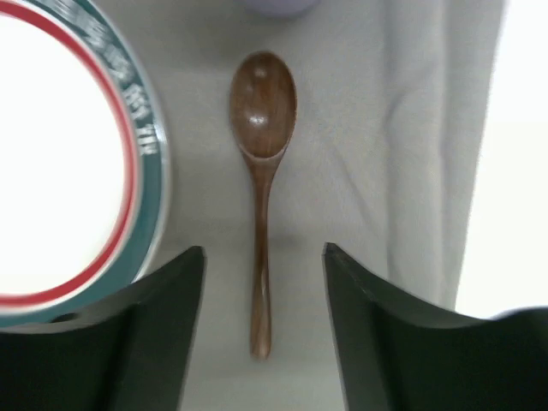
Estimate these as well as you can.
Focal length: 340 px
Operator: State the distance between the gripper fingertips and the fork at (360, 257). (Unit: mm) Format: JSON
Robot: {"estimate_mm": null}
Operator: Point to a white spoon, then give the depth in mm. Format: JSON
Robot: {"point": null, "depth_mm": null}
